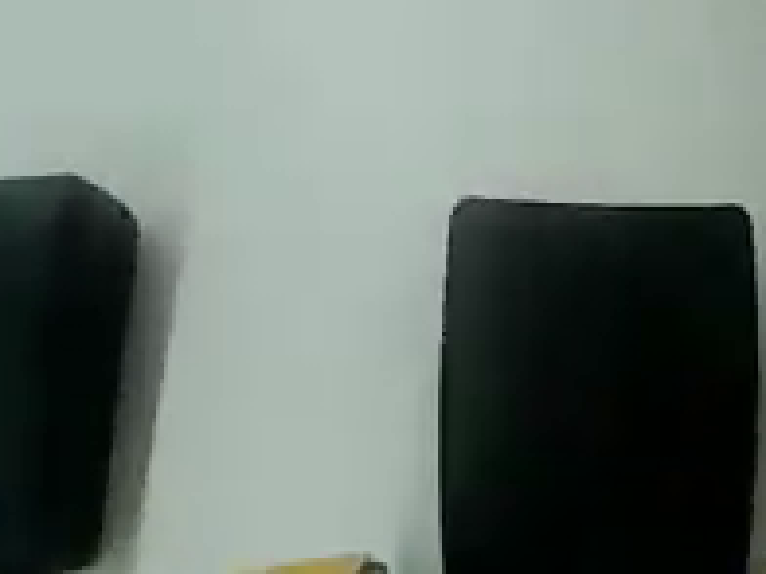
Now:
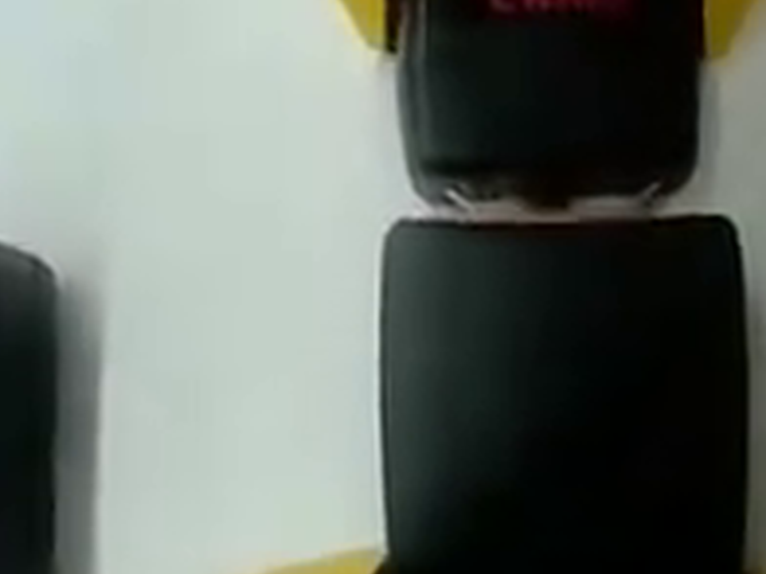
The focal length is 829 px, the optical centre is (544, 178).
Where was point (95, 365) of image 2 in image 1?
[166, 316]
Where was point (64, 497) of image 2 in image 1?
[124, 429]
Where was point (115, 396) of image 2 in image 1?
[185, 339]
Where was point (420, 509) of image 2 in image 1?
[472, 429]
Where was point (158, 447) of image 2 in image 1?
[221, 386]
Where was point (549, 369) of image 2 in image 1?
[596, 310]
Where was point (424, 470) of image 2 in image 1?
[479, 393]
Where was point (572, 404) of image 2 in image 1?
[615, 341]
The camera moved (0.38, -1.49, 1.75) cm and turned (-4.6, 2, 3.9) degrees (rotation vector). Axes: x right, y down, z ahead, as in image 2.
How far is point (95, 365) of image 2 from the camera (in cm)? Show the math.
Same point in image 1: (166, 316)
Lens distortion: too large to triangulate
Estimated depth ~ 13.3 cm
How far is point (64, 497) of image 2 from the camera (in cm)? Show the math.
Same point in image 1: (124, 429)
Lens distortion: too large to triangulate
Estimated depth ~ 12.4 cm
